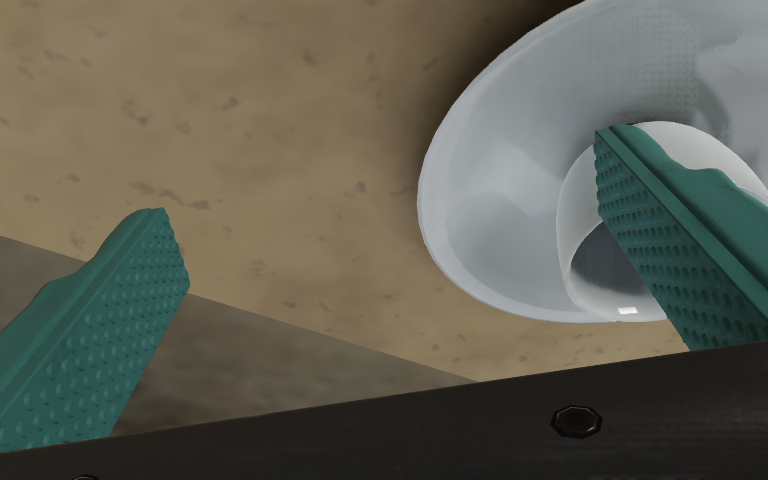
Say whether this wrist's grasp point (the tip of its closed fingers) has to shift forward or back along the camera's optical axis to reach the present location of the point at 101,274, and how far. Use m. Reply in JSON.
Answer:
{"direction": "back", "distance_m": 0.034}

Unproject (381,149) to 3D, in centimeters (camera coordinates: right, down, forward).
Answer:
(-0.1, -4.1, 32.0)

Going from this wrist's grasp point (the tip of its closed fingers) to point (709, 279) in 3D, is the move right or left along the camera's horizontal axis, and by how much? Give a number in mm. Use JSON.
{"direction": "right", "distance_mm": 51}

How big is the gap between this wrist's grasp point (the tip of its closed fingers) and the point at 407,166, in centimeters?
14.6

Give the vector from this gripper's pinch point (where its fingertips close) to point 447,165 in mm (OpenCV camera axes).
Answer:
(28, -24, 118)

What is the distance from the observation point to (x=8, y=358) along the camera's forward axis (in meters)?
0.12

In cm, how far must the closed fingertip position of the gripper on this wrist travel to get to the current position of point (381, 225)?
17.1

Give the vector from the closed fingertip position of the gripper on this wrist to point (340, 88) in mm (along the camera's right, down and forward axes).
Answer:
(-17, -55, 109)

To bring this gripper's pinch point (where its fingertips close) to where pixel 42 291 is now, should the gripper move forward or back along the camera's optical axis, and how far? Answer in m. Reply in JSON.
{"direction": "back", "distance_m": 0.038}

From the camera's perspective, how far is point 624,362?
0.07 m

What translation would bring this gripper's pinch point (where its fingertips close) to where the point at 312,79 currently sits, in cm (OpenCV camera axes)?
(-2.9, -5.8, 10.5)

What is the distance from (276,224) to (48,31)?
0.13 m

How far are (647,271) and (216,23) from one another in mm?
192

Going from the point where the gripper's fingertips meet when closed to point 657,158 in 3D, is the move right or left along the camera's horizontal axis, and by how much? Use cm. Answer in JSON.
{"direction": "right", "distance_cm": 5.8}

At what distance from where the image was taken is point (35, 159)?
312 millimetres

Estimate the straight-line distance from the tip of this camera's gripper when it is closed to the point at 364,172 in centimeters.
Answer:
14.6

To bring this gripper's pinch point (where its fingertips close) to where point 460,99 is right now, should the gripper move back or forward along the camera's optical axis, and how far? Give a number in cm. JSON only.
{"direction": "forward", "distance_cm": 8.8}

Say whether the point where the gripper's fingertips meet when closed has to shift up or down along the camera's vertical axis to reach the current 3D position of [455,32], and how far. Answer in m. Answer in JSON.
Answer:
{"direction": "up", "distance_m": 0.074}

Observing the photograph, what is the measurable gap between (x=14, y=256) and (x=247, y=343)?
0.61 meters

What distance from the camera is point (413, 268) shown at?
383 millimetres
